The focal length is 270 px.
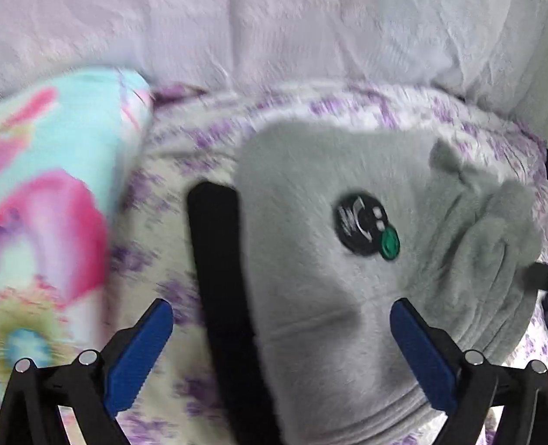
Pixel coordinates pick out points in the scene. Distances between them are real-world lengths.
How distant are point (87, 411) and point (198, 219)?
17.7 cm

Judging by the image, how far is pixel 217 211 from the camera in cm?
20.9

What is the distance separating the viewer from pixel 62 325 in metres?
0.133

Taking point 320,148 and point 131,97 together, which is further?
point 131,97

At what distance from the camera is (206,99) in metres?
0.379

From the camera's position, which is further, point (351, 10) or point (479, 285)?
point (351, 10)

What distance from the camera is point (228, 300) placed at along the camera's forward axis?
6.91 inches

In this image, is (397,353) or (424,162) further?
(424,162)

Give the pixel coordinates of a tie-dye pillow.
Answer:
(23, 224)

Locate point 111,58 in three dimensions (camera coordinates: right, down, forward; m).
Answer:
(-0.237, -0.239, 0.280)

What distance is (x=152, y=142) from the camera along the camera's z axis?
0.346 m

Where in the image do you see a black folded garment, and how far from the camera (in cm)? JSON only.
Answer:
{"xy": [223, 324], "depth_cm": 16.8}

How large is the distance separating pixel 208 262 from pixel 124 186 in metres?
0.168

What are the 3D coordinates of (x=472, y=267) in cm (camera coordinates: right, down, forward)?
(11.8, 2.7, 12.6)

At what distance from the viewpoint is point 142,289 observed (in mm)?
244

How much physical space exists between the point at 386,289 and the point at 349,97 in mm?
320

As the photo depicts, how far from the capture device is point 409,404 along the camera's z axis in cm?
10.3

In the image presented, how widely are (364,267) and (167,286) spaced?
0.200 meters

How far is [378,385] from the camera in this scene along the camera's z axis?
106 millimetres
